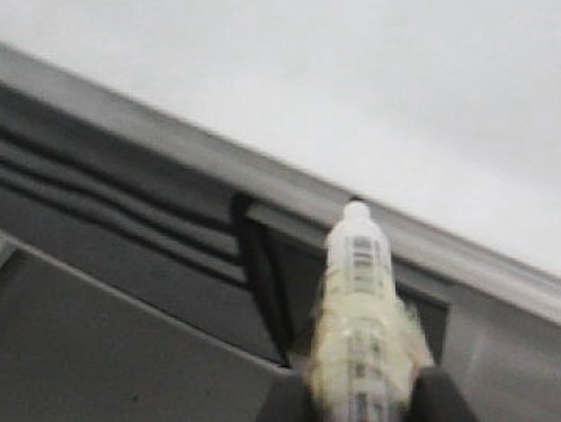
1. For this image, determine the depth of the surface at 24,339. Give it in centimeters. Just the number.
126.1
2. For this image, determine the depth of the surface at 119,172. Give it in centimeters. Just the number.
51.4
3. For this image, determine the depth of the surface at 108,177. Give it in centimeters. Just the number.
52.6
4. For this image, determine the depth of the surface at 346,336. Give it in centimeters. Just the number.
12.6
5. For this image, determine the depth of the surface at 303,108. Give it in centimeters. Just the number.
32.2
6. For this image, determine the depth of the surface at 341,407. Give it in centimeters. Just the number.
11.0
